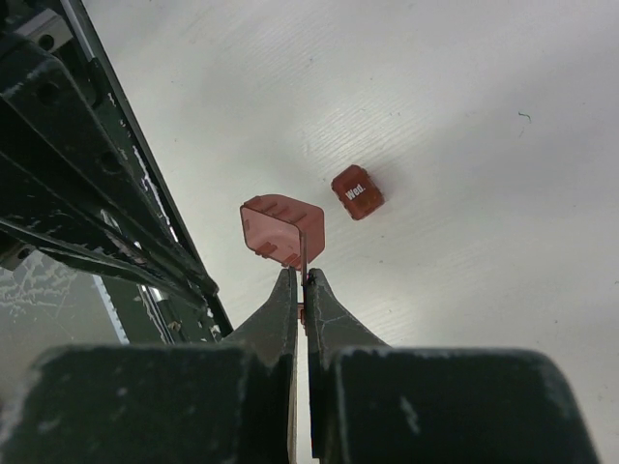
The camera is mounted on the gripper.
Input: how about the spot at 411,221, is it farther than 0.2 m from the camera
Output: Yes.
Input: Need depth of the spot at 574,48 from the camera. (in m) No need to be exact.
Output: 0.26 m.
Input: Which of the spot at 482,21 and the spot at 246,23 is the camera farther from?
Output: The spot at 246,23.
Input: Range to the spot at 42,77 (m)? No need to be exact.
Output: 0.12 m.
